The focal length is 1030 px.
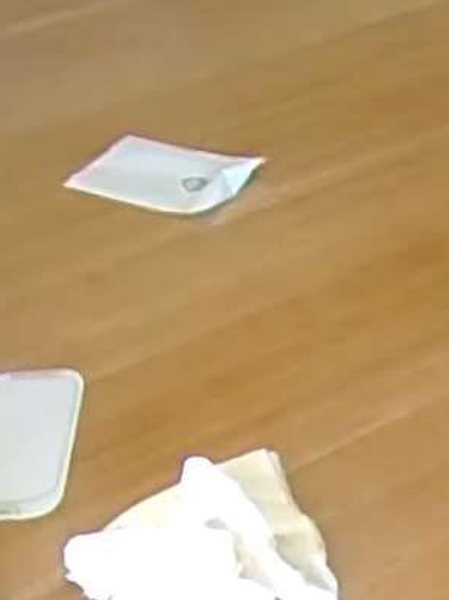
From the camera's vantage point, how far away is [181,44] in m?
0.683

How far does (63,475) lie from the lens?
37.3 centimetres

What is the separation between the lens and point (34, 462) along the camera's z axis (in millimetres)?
378

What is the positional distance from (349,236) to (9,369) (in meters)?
0.164

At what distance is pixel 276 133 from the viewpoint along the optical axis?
0.563m

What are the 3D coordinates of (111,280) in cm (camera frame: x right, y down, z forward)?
(-4.9, -0.7, 47.3)

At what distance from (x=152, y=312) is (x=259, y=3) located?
35.2 cm

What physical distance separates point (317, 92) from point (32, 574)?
365 mm

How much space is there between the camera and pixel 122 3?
2.474 feet

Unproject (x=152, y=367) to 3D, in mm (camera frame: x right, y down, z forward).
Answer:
(-28, 28, 419)

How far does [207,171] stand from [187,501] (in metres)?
0.255

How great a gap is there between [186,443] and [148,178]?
197mm

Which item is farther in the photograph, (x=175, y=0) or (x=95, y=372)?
(x=175, y=0)

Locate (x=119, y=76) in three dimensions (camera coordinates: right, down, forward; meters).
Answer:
(-0.061, -0.131, 0.648)

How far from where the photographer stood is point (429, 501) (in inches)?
13.42

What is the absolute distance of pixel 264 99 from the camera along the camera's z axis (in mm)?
598

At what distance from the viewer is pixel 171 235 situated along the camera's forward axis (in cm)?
49.5

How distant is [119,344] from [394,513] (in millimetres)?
148

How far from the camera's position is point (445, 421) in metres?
0.373
